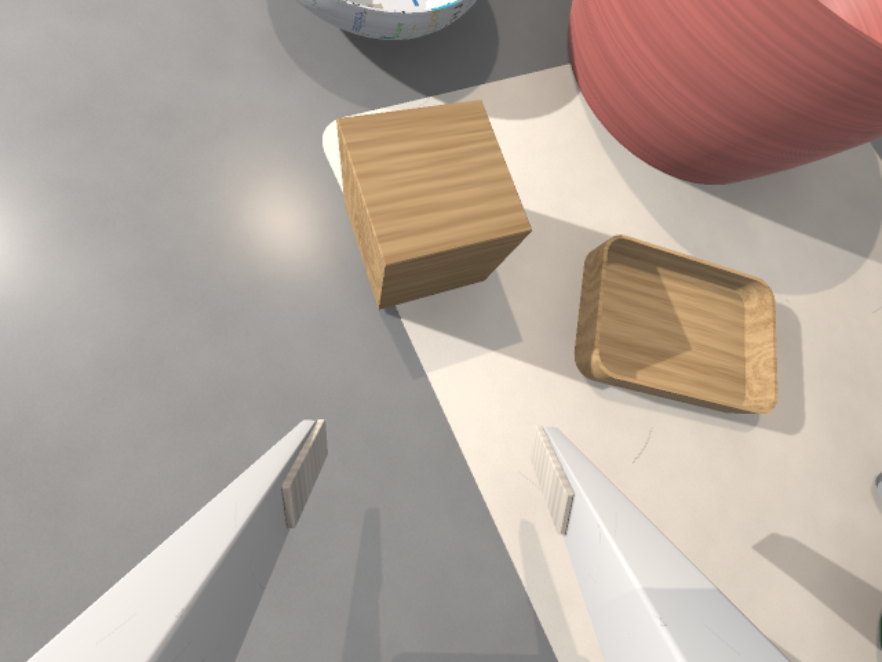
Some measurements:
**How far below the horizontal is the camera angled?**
73°.

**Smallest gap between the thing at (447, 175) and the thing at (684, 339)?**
0.05 m.

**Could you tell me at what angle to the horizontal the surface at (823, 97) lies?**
85°.

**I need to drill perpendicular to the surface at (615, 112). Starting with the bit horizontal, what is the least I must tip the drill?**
19°.

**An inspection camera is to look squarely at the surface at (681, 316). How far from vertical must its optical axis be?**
0°.

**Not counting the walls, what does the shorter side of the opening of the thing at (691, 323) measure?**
0.07 m.

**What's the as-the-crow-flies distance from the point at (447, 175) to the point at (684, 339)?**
0.15 m.

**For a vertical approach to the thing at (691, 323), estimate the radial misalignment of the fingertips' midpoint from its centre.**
0.14 m.

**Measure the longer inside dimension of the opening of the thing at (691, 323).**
0.10 m.

